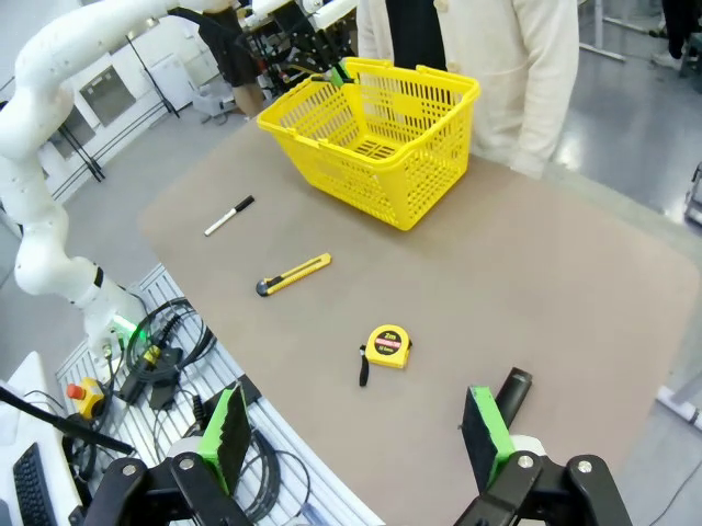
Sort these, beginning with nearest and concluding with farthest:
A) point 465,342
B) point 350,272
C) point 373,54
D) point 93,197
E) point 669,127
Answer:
point 465,342
point 350,272
point 373,54
point 669,127
point 93,197

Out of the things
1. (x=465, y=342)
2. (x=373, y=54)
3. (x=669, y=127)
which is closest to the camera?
(x=465, y=342)

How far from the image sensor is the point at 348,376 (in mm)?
559

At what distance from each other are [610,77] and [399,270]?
287.4 centimetres

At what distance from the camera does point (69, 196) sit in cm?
370.2

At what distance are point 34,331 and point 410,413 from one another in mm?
3229

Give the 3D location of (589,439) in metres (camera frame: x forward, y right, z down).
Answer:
(0.404, 0.299, 0.211)

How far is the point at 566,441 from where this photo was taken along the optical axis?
415 mm

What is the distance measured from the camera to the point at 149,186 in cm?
304.9

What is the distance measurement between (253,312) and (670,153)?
243.7 centimetres

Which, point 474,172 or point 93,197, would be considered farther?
point 93,197

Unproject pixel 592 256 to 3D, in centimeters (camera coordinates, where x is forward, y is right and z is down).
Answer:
(54.7, 38.1, -2.3)

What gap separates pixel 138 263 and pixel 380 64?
233.2 cm

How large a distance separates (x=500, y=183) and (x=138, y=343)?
0.899 m

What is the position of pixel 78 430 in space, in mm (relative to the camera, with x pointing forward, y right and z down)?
(530, -467, 272)

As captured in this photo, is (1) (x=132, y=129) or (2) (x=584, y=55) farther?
(1) (x=132, y=129)

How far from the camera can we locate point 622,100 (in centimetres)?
209.5

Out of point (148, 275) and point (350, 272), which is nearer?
point (350, 272)

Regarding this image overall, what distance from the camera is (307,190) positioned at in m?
0.836

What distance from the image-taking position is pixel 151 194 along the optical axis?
295.7 centimetres

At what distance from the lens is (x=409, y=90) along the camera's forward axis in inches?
27.42

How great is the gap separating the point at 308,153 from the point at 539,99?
1.437 feet

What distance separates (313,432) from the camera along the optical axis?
1.713ft
